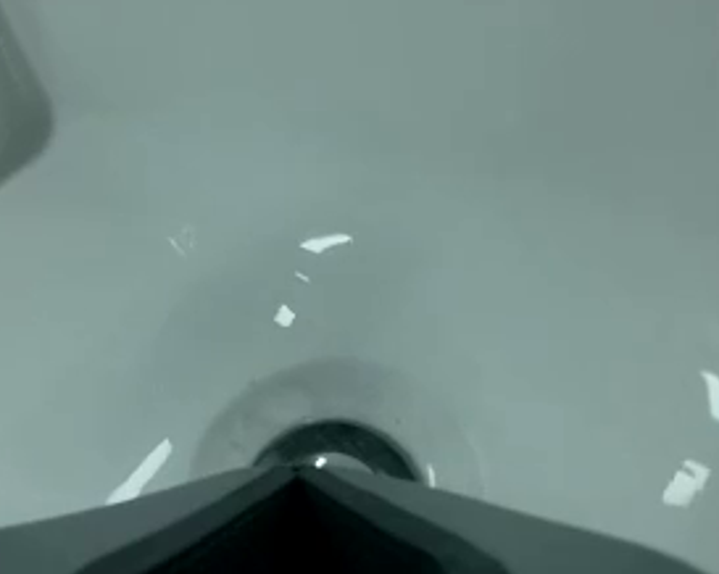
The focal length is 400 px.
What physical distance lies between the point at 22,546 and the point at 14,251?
1.104ft

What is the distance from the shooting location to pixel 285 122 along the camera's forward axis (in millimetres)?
284

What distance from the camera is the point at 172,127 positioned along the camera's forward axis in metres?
0.298

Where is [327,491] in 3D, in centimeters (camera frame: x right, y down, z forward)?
(-0.7, 4.9, 9.1)

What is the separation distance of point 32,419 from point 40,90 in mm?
331

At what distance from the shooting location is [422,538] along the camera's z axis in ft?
0.226

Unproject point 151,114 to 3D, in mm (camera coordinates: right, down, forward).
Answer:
(-177, -150, 299)

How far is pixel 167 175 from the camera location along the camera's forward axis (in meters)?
0.292

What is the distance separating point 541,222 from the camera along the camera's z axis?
0.882 ft

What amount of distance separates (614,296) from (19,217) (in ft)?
1.598

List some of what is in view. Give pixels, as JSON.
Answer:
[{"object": "drain stopper", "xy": [335, 454]}]

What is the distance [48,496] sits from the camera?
0.694 ft

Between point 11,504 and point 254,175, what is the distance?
0.309m

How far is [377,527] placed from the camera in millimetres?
75

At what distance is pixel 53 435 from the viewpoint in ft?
0.744
